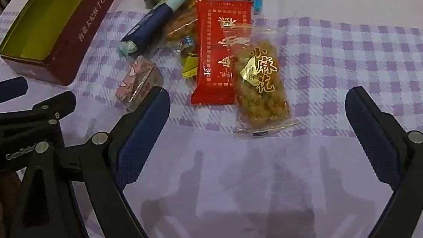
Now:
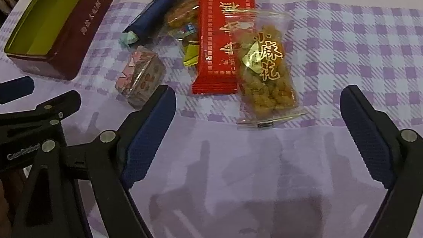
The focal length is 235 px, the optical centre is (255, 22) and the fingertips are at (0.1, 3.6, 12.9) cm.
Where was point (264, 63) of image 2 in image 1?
[260, 76]
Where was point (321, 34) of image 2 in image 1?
[312, 50]
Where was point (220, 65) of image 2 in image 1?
[218, 78]
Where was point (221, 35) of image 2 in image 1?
[219, 49]
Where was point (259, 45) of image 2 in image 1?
[255, 60]
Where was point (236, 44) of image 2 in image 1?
[233, 58]
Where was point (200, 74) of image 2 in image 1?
[199, 86]
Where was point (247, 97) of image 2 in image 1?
[243, 108]
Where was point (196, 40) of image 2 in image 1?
[195, 52]
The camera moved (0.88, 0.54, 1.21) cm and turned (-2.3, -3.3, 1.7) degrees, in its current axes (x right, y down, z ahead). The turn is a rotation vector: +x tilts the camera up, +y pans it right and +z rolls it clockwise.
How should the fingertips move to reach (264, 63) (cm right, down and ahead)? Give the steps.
Same point in image 1: (260, 76)
Lens distortion: small
Without the rotation = (260, 76) rotated by (2.3, 3.3, -1.7) degrees = (275, 66)
Shift in x = 275 - 264 = 11 px
Pixels from centre = 275 - 255 = 20 px
Depth = (focal length · move right - pixels from centre · move ahead) / shift = (235 · 0.88 - 20 · 1.21) / 11 = (206.8 - 24.2) / 11 = 182.6 / 11 = 16.6 cm
Right of the camera = (x - centre x) · depth / focal length = (264 - 255) · 16.6 / 235 = 0.6 cm
Down from the camera = (y - centre y) · depth / focal length = (63 - 22) · 16.6 / 235 = 2.9 cm
From the fingertips = (right, down, depth) - fingertips = (0.6, 2.9, 16.6) - (0.1, 3.6, 12.9) = (0.5, -0.7, 3.7) cm
Between the fingers? no
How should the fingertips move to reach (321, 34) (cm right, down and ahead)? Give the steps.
Same point in image 1: (312, 50)
Lens distortion: small
Without the rotation = (312, 50) rotated by (2.3, 3.3, -1.7) degrees = (327, 39)
Shift in x = 327 - 321 = 6 px, too small to triangulate
Depth ≈ 20.7 cm
Right of the camera ≈ 6.0 cm
Down from the camera ≈ 1.1 cm
From the fingertips = (right, down, depth) - fingertips = (6.0, 1.1, 20.7) - (0.1, 3.6, 12.9) = (5.9, -2.5, 7.8) cm
Between the fingers? no
